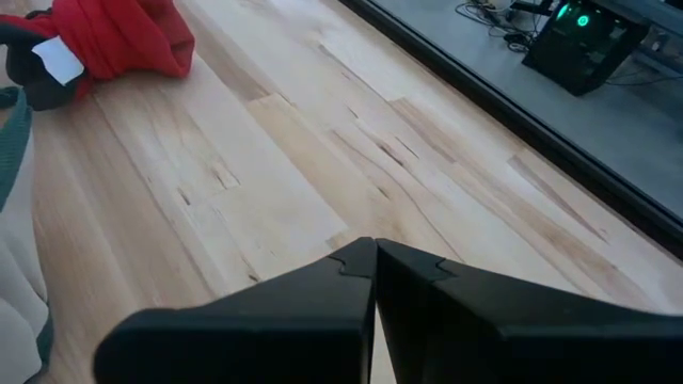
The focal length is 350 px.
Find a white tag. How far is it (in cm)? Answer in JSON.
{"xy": [65, 67], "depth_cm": 23.5}
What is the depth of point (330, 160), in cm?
28.0
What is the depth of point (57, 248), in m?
0.19
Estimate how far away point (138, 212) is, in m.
0.22
